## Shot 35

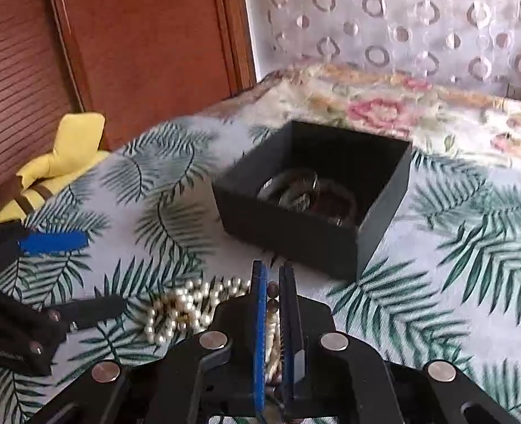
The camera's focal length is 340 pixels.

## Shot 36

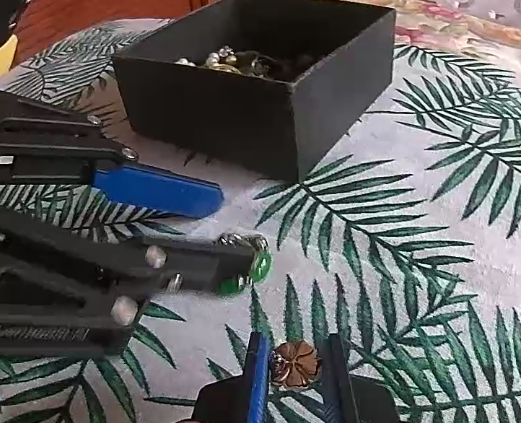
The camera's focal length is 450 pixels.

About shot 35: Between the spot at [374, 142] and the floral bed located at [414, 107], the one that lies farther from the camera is the floral bed located at [414, 107].
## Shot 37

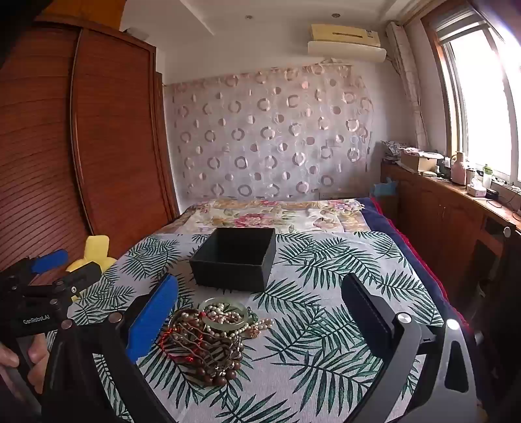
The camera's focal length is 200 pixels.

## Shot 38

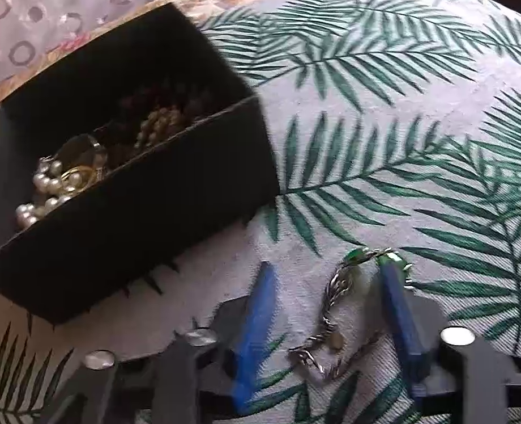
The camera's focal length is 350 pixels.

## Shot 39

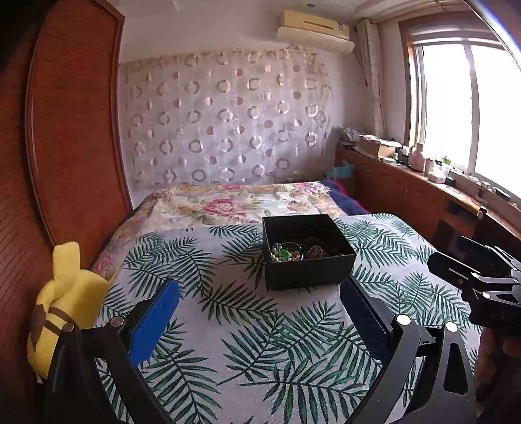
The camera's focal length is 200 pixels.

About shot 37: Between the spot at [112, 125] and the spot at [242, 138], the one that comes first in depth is the spot at [112, 125].
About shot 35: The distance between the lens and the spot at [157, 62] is 106.6 cm.
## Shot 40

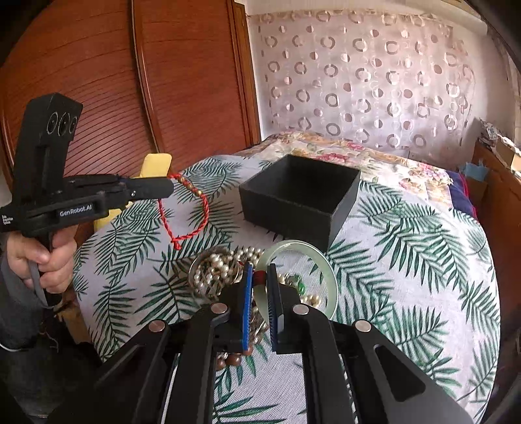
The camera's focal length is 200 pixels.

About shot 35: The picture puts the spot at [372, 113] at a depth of 110.9 cm.
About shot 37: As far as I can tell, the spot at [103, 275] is 36.4 cm from the camera.
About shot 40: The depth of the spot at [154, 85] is 68.7 cm.
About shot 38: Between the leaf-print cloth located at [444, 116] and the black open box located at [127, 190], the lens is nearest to the black open box.
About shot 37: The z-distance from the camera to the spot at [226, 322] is 24.4 cm.
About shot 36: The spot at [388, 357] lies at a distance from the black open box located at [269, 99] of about 11.9 cm.
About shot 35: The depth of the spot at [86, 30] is 79.7 cm.
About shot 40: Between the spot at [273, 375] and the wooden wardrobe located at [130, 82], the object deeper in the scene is the wooden wardrobe located at [130, 82].
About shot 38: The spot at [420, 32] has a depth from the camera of 21.3 cm.
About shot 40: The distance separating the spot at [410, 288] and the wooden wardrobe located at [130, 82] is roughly 111.9 cm.
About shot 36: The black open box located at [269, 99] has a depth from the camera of 19.3 cm.
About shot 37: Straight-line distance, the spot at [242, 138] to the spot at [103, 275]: 199.7 cm.
